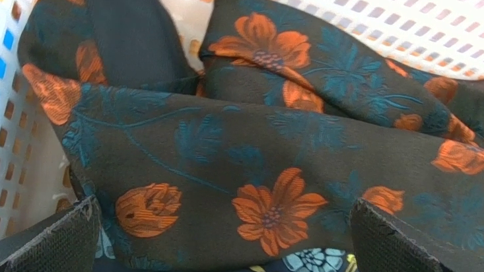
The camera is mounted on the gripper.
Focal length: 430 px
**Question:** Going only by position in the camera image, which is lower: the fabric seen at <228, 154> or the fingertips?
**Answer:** the fingertips

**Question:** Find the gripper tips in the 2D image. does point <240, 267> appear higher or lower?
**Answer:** lower

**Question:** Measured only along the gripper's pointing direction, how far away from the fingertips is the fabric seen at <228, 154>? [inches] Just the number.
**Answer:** 1.0

